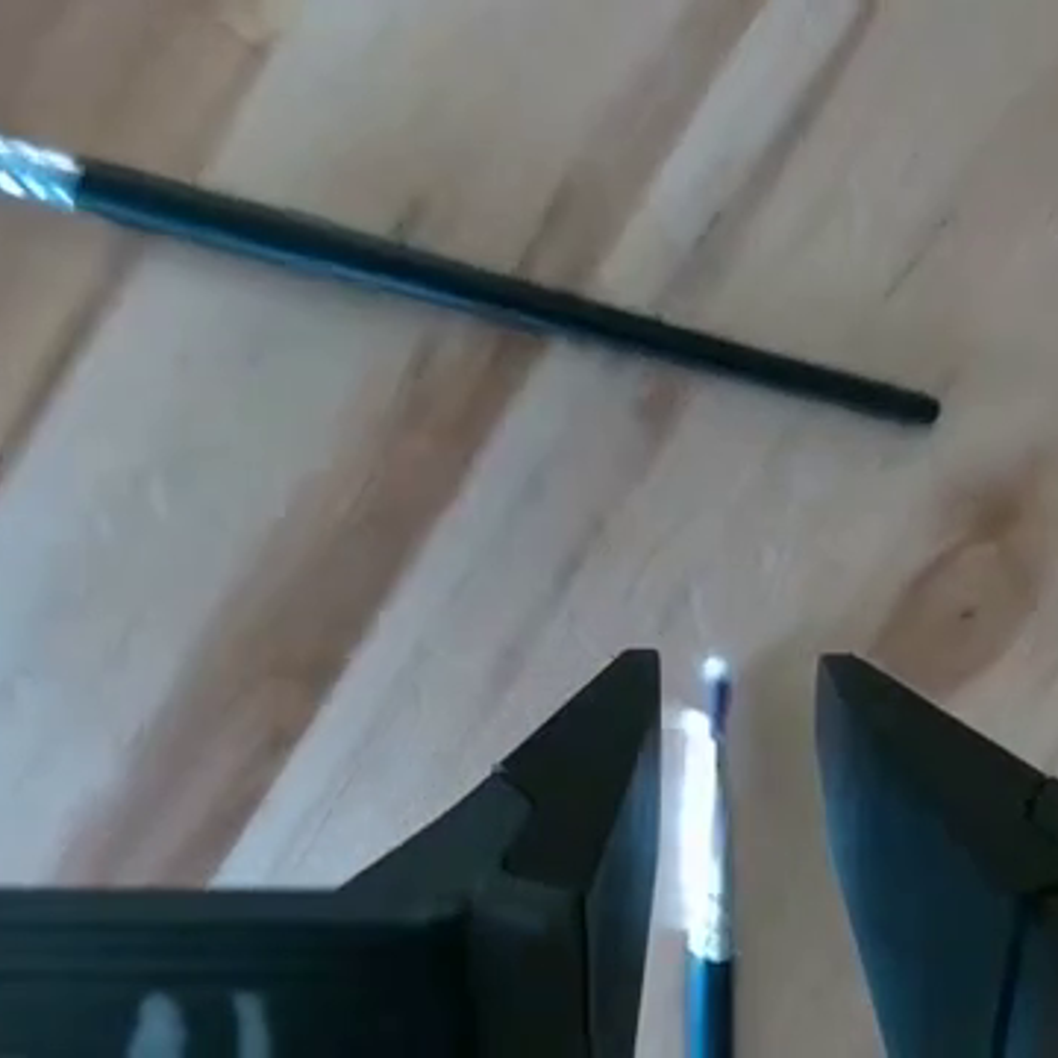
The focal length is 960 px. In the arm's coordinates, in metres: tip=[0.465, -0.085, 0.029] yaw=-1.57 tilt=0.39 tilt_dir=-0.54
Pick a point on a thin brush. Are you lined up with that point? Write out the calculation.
Thin brush: pixel (703, 803)
Going straight down, the gripper lands at: (722, 684)
Gap right in the picture ≈ -0.002 m
Gap up in the picture ≈ -0.016 m
Picture right, in the arm's axes = (cos(yaw), sin(yaw)) = (cos(-1.57), sin(-1.57)) = (0.001, -1.000)
Picture up, in the arm's axes = (-sin(yaw), cos(yaw)) = (1.000, 0.001)
Move = gap right * picture right + gap up * picture up = -0.002 * (0.001, -1.000) + (-0.016) * (1.000, 0.001) = (-0.016, 0.002) m
Goal = tip + move = (0.465, -0.085) + (-0.016, 0.002) = (0.449, -0.083) m
Length of the move = sqrt((-0.016)^2 + 0.002^2) = 0.016 m
Lined up (within 0.02 m)? 0.016 < 0.02, so yes
